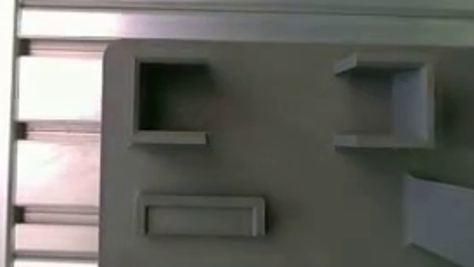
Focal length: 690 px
Q1. If the shallow rectangular pocket at (204, 217) should be pushed toward the grey plastic fixture at (348, 203), do the fingers go on its right or left side in the camera image? Format: JSON
A1. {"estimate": "left"}

Q2. If the shallow rectangular pocket at (204, 217) and the grey plastic fixture at (348, 203) swapped places, would the shallow rectangular pocket at (204, 217) end up farther left in the picture? Format: JSON
A2. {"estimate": "no"}

